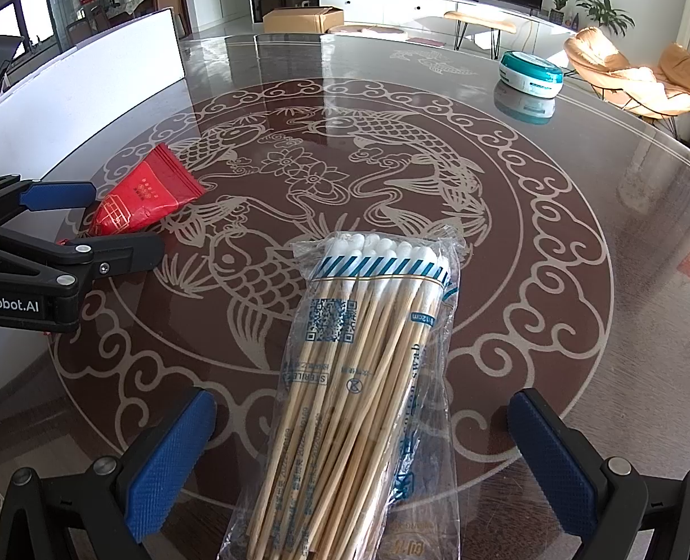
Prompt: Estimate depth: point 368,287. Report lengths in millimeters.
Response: 113 mm

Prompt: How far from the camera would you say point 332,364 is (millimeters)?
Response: 100 mm

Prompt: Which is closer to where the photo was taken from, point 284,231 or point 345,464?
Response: point 345,464

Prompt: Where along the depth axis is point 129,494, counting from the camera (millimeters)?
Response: 54 mm

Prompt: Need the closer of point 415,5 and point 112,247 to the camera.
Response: point 112,247

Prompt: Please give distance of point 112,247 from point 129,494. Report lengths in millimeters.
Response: 111 mm

